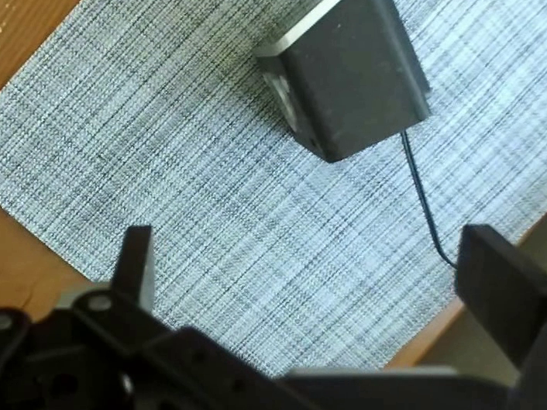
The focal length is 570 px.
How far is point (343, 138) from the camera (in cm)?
28.1
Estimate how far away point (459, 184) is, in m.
0.39
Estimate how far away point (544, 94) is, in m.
0.38
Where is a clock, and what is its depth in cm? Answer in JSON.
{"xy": [353, 71], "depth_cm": 27.5}
